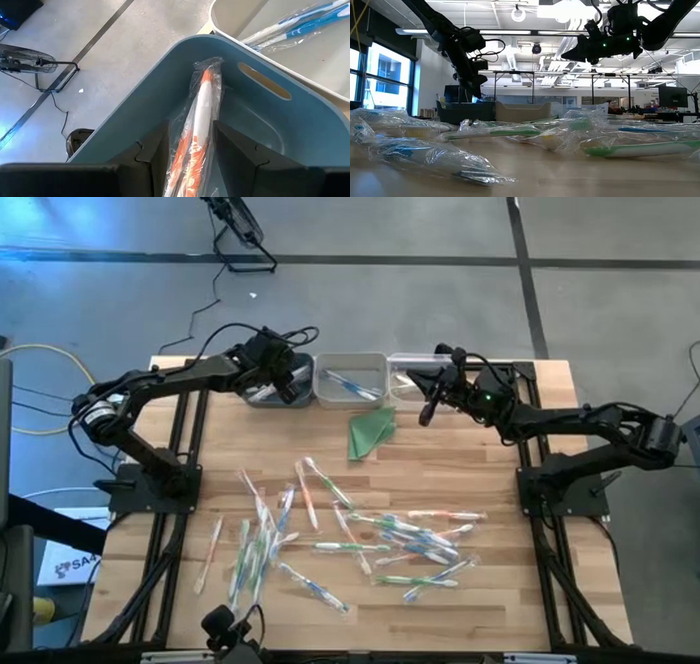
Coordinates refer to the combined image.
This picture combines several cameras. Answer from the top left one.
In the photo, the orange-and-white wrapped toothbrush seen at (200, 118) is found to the right of the gripper.
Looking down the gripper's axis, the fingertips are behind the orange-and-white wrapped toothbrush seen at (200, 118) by 49 mm.
